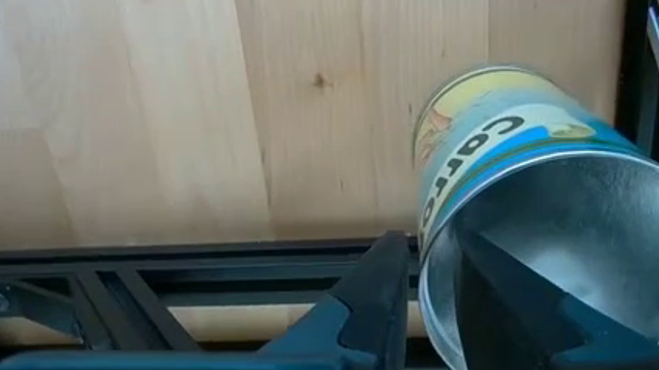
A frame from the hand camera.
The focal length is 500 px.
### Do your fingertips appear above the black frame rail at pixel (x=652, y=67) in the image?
no

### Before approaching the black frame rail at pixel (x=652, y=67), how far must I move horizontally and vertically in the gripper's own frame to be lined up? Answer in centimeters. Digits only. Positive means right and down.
(+8.7, -2.7)

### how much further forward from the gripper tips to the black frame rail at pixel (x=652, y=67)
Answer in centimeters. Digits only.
8.2

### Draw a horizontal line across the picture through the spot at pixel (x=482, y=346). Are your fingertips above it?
yes

